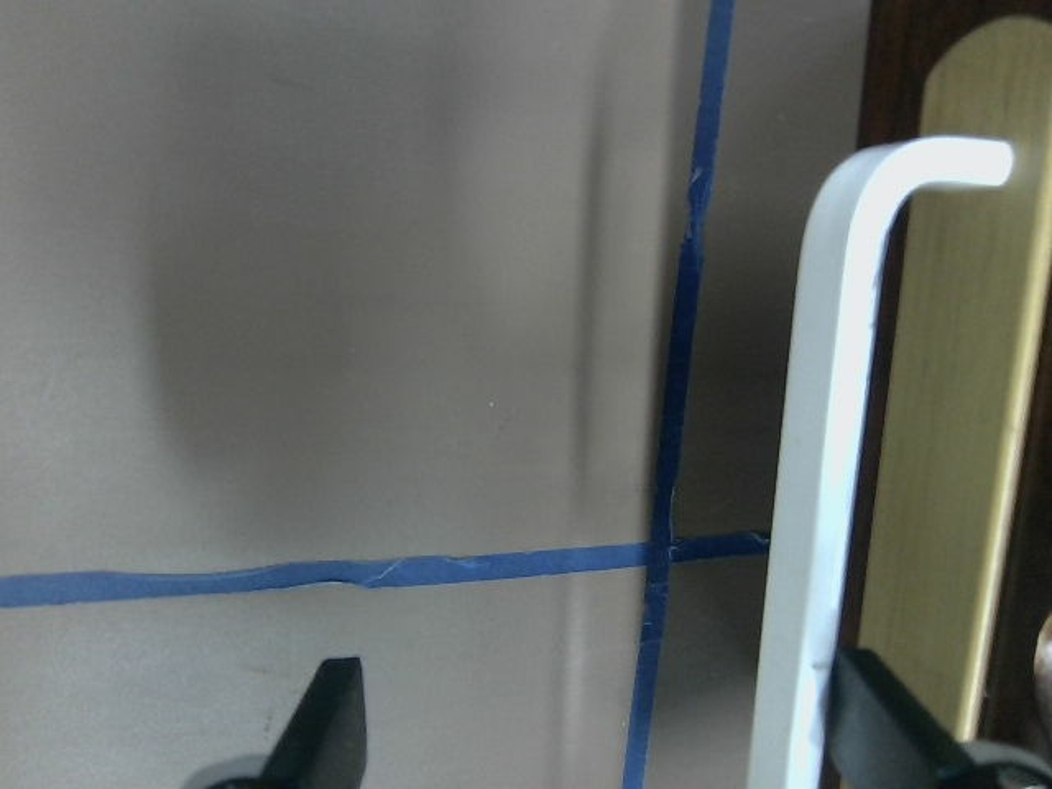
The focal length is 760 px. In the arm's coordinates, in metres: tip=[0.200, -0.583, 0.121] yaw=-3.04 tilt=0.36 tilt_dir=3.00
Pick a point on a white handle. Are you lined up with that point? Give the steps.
White handle: pixel (860, 198)
Where the gripper would land: (448, 496)
Offset right in the image ≈ 0.052 m
Offset up in the image ≈ 0.096 m
Image right, in the arm's axes = (cos(yaw), sin(yaw)) = (cos(-3.04), sin(-3.04)) = (-0.995, -0.101)
Image up, in the arm's axes = (-sin(yaw), cos(yaw)) = (0.101, -0.995)
Move = offset right * image right + offset up * image up = 0.052 * (-0.995, -0.101) + 0.096 * (0.101, -0.995) = (-0.042, -0.101) m
Target = tip + move = (0.200, -0.583) + (-0.042, -0.101) = (0.158, -0.684) m
Distance to move = sqrt((-0.042)^2 + (-0.101)^2) = 0.109 m
Lined up (within 0.02 m)? 0.109 >= 0.02, so no
